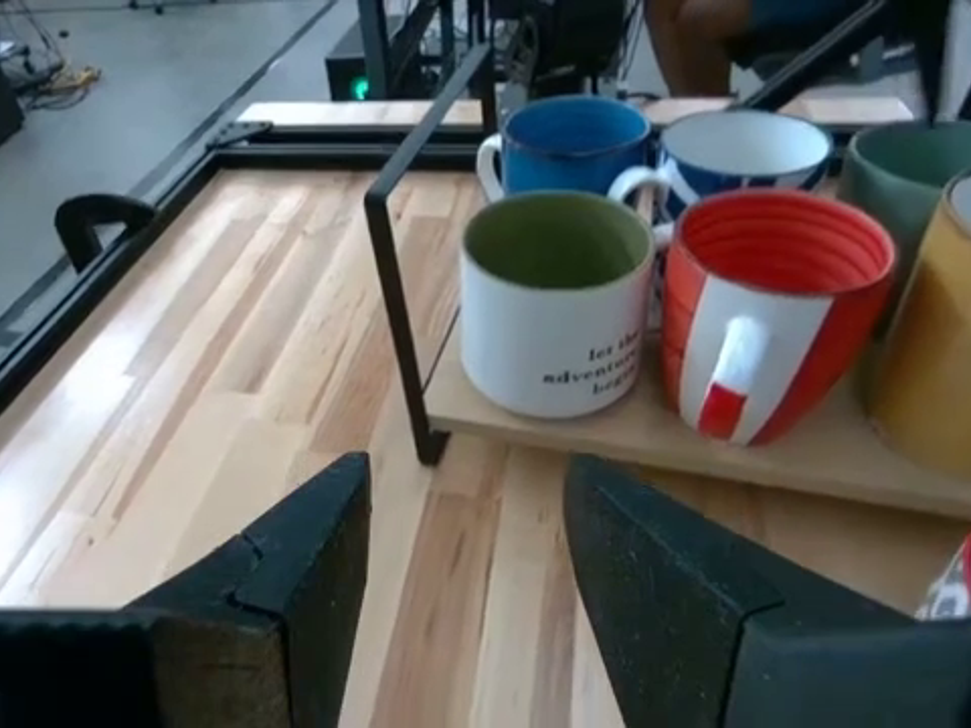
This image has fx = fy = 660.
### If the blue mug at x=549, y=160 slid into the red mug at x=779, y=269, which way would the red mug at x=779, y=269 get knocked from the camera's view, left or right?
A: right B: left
A: right

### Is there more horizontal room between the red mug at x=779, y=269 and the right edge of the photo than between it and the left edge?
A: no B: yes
A: no

